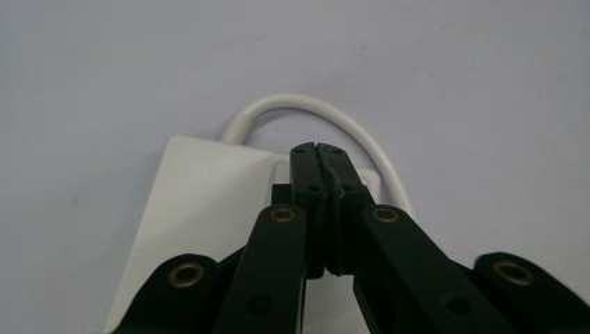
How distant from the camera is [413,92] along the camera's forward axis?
16.3cm

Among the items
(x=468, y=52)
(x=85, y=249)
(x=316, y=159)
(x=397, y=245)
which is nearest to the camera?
(x=397, y=245)

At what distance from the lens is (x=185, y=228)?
0.349 feet

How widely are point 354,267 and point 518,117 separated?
146 mm

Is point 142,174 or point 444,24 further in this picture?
point 444,24

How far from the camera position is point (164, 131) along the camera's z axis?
0.476 feet

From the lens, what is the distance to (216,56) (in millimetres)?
163

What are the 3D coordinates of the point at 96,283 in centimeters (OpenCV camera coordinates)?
(-8.0, 4.6, 12.0)

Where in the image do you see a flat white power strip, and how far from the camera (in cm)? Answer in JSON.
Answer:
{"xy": [209, 209], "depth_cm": 11.0}

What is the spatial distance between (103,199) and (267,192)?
76 mm

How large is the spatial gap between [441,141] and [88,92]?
0.589 ft

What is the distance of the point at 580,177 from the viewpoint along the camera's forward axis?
15.4 centimetres

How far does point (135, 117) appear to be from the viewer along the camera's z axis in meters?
0.15

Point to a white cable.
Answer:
(313, 106)

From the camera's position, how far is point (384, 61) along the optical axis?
0.557 feet

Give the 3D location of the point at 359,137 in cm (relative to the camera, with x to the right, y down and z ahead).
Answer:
(3.1, -1.5, 14.5)

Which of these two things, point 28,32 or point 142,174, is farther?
point 28,32

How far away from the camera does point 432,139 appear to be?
15.4 centimetres

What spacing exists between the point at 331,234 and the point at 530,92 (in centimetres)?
16.4
